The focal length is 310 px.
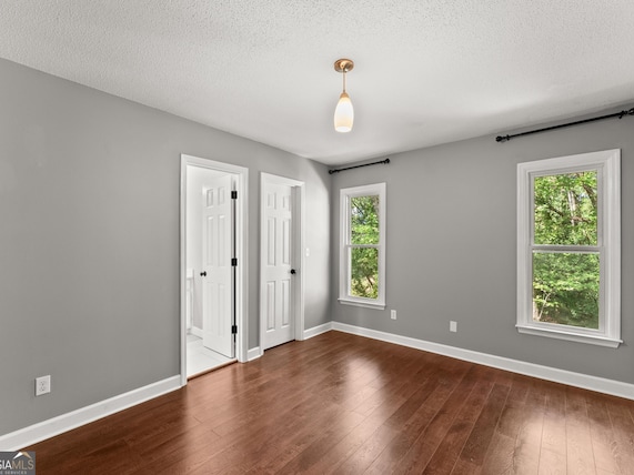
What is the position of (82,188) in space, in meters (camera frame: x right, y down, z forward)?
(-1.80, -0.38, 2.43)

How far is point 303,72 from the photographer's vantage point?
7.40 feet

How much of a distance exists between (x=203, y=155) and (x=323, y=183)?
2053mm

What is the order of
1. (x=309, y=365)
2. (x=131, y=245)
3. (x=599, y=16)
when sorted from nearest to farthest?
(x=599, y=16), (x=131, y=245), (x=309, y=365)

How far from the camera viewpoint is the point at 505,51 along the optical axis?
2002mm

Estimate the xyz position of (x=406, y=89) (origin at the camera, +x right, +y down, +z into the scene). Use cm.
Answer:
(72, -118, 249)

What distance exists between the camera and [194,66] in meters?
2.20

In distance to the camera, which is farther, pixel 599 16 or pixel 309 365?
pixel 309 365

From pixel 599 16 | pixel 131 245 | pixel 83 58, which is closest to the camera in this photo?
pixel 599 16

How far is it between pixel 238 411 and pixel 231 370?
35.2 inches

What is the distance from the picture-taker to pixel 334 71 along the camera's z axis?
2233mm

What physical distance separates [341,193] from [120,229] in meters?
3.06

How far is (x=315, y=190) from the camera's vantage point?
15.4 ft

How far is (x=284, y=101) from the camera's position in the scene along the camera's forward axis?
2733mm

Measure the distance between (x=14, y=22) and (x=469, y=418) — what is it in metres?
3.92

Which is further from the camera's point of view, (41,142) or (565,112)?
(565,112)

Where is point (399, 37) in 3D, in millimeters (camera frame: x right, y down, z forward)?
(488, -1189, 1854)

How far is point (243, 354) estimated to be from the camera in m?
3.60

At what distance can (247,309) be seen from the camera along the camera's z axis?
365 cm

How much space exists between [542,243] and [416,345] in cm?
188

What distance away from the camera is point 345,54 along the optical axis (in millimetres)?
2033

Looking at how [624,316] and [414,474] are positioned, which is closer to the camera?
[414,474]

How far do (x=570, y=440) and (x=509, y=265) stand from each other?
65.3 inches
